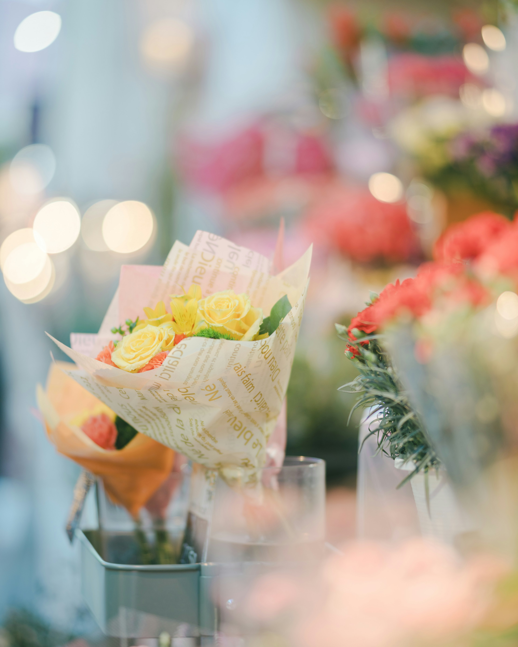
What depth does the camera see the spot at pixel (x=415, y=228) at? Report lengths in centimetres. No need to be exact.
196 centimetres
Range to the clear glass cylinder vase at (x=270, y=514)? Report lengths in centimetres. No need to be exact.
97 centimetres
The paper cone wrapper at (x=202, y=369) is how far from the camera? Report lengths in centimetres. No need to be exact.
87 centimetres
Can you tell how far the red carnation bouquet at (x=362, y=226) is from the camera? Report lengths in centimetres. No need to be exact.
188 centimetres
